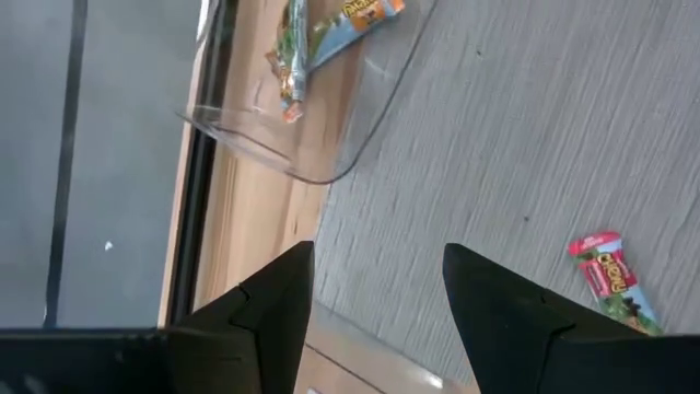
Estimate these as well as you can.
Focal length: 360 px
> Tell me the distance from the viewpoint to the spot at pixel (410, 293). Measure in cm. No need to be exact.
35 centimeters from the camera.
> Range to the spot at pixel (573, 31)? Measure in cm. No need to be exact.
Roughly 30 centimeters.
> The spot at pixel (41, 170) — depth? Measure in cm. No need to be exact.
It's about 158 centimeters away.
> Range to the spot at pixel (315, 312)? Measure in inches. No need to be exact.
15 inches.
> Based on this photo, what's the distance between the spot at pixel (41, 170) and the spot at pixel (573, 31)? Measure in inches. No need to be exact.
The distance is about 80 inches.
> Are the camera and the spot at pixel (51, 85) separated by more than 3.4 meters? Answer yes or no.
no
